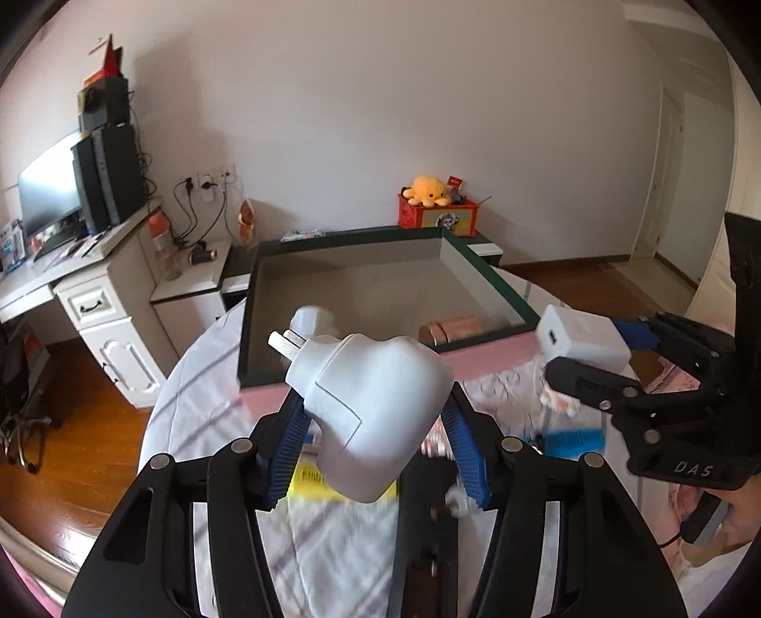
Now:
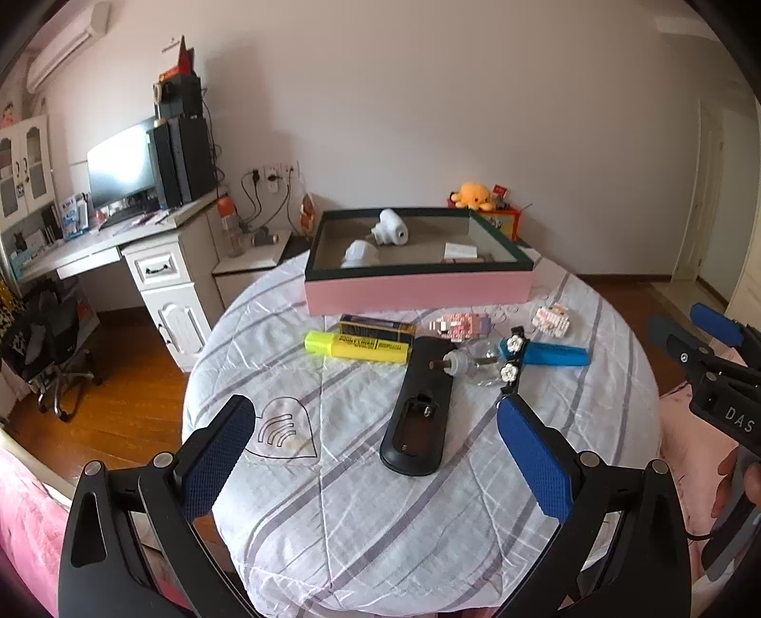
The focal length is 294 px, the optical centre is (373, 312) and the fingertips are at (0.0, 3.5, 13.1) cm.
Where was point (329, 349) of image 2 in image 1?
[291, 490]
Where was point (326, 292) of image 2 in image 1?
[269, 400]
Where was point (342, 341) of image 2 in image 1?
[307, 479]
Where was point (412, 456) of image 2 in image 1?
out of view
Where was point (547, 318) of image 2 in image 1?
[558, 397]
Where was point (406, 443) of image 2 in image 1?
[416, 612]
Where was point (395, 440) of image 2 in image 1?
[404, 611]
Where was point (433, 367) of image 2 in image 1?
[436, 517]
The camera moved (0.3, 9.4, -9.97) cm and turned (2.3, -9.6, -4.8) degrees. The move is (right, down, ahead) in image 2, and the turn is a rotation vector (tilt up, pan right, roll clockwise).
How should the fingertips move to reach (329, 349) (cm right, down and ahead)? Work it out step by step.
Same point in image 1: (291, 490)
Lens distortion: too large to triangulate
Depth ≈ 27.8 cm
Right of the camera = (x - centre x) · depth / focal length = (329 - 373) · 27.8 / 294 = -4.2 cm
Down from the camera = (y - centre y) · depth / focal length = (349 - 312) · 27.8 / 294 = 3.5 cm
Offset = (right, down, depth) - fingertips = (-4.2, 3.5, 27.8) - (0.0, 3.5, 13.1) = (-4.2, 0.0, 14.7) cm
Between the fingers? no
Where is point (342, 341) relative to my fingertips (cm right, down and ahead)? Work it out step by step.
Same point in image 1: (307, 479)
Lens distortion: too large to triangulate
Depth ≈ 28.0 cm
Right of the camera = (x - centre x) · depth / focal length = (342 - 373) · 28.0 / 294 = -3.0 cm
Down from the camera = (y - centre y) · depth / focal length = (341 - 312) · 28.0 / 294 = 2.8 cm
Offset = (right, down, depth) - fingertips = (-3.0, 2.8, 28.0) - (0.0, 3.5, 13.1) = (-3.0, -0.7, 14.9) cm
Between the fingers? no
